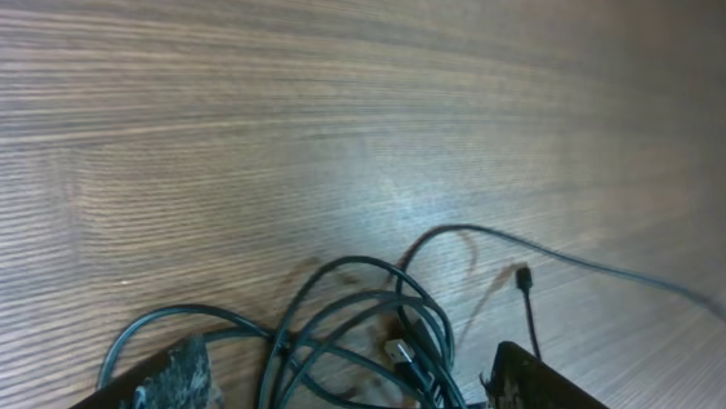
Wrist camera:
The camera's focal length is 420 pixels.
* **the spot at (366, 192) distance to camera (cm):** 22.2
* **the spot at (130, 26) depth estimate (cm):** 16.4
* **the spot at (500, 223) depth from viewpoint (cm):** 28.4
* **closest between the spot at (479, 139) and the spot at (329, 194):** spot at (329, 194)
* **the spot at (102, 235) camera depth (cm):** 15.2
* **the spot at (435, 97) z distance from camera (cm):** 25.8
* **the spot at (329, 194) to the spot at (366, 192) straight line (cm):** 2.3
